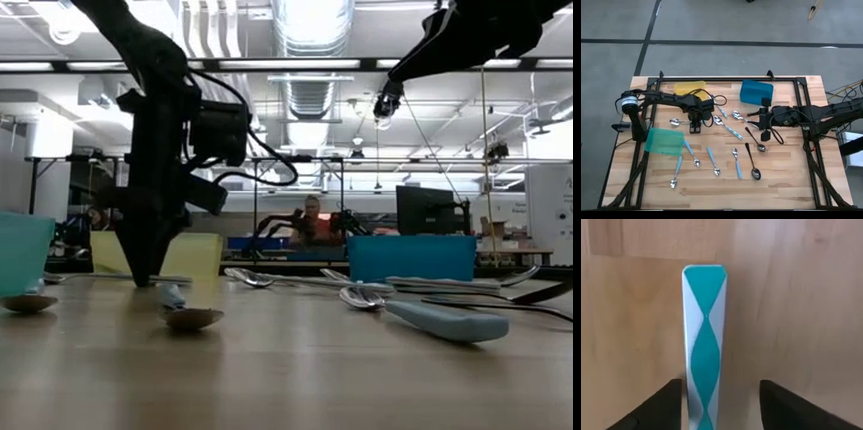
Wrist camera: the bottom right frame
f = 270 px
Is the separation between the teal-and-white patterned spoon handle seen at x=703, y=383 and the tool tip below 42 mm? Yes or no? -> Yes
